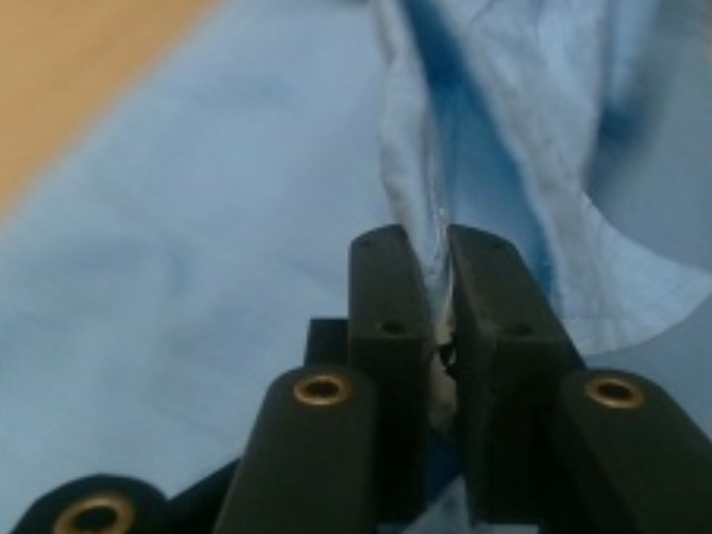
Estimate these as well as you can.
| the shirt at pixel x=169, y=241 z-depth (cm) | 22.6 |
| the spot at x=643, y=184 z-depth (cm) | 22.4 |
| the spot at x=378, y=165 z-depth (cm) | 23.9 |
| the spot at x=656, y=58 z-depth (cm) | 25.5 |
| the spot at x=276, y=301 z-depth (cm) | 21.2 |
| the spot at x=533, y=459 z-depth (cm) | 8.1 |
